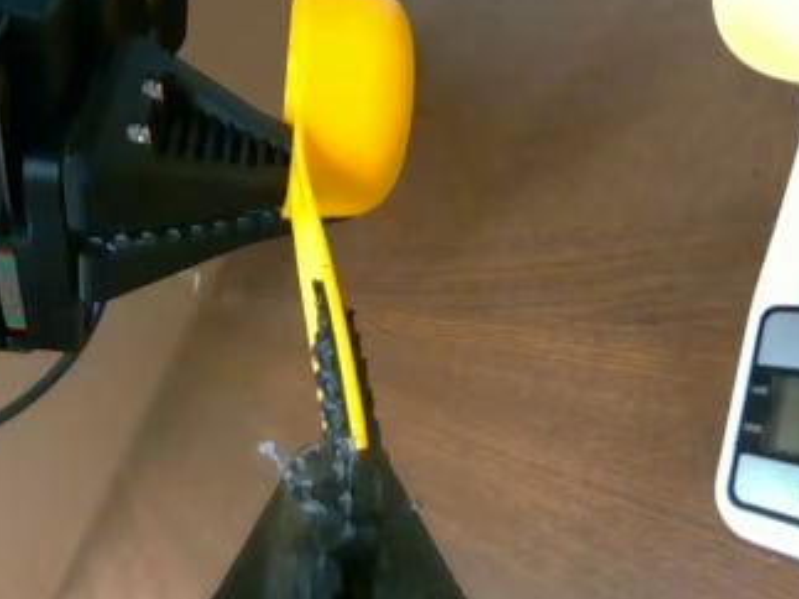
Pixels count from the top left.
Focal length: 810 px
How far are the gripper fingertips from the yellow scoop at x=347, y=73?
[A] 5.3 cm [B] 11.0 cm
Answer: [B] 11.0 cm
